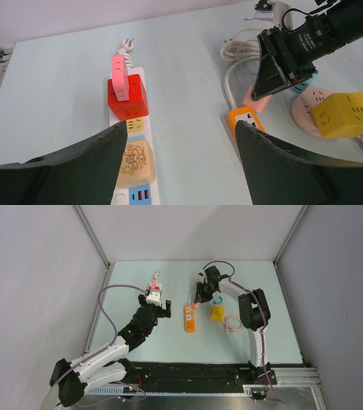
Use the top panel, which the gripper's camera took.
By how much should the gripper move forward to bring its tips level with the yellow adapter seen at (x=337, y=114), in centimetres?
9.0 centimetres
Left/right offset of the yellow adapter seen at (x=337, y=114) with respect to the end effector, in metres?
0.248 metres to the right
